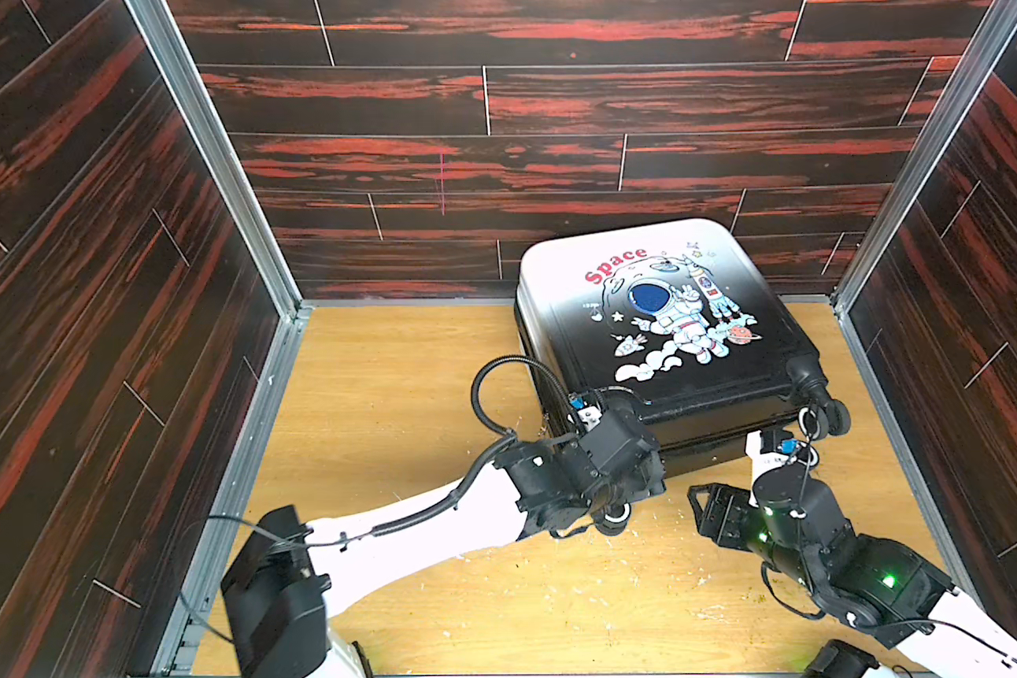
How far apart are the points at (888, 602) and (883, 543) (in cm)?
5.8
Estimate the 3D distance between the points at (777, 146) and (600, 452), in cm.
69.6
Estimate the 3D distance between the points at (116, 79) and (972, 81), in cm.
121.8
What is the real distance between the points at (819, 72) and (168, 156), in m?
0.999
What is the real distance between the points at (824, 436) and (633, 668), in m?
0.419
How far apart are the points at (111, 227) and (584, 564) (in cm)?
80.0
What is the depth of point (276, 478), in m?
0.979
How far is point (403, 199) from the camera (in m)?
1.048
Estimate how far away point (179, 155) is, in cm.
90.5
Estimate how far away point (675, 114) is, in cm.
92.3
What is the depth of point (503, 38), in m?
0.827
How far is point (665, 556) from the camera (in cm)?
89.0
